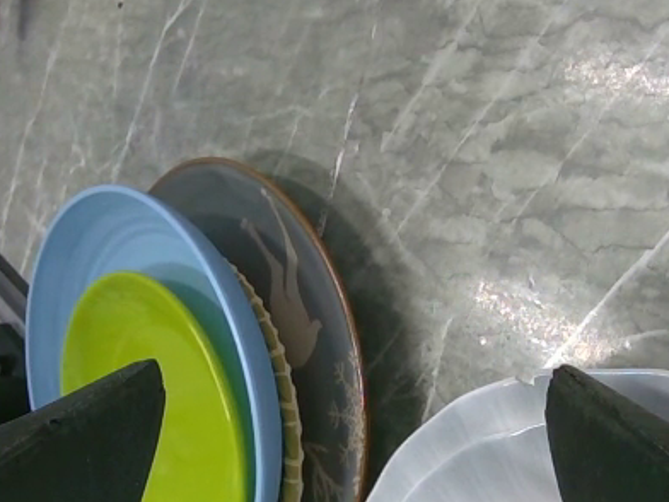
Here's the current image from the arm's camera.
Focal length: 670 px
Which sits further from the lens, point (335, 52) or point (543, 354)?
point (335, 52)
Between point (372, 93) and point (335, 52), what's the distance, in millimetres? Leave out the unit.
30
Which of these is closer to the viewer: point (546, 134) or point (543, 432)?
point (543, 432)
Estimate the distance between the camera and point (139, 137). Use millimetres. Leave out the unit.
411
